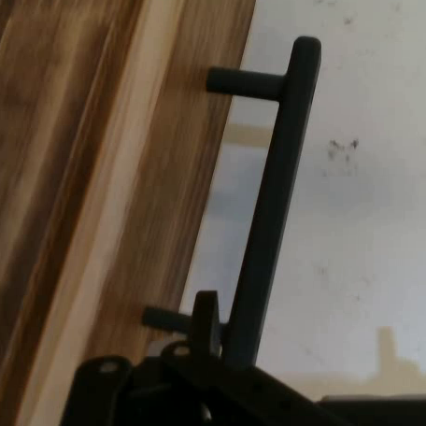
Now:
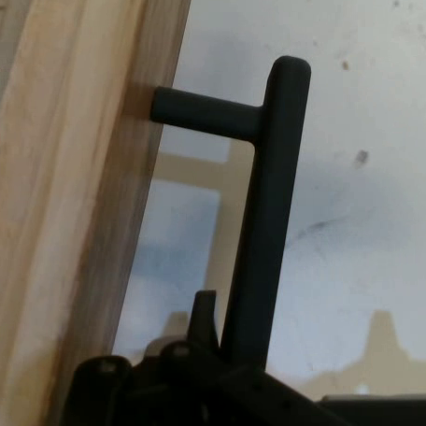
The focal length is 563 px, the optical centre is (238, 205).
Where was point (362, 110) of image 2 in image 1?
out of view
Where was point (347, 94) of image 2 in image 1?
out of view
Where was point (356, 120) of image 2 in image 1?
out of view
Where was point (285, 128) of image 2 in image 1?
moved
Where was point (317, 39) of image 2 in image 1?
out of view
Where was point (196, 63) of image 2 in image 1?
out of view
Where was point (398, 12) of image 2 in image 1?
out of view
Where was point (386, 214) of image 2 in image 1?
out of view
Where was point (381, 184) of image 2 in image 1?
out of view
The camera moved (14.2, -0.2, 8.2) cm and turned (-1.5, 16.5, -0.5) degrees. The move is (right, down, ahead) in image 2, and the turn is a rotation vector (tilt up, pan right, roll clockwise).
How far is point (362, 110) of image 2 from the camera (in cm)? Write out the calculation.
Match in image 1: out of view, so can't triangulate
Estimated depth ≈ 28.4 cm
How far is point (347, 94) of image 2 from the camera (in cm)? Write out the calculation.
Match in image 1: out of view, so can't triangulate
Estimated depth ≈ 28.5 cm
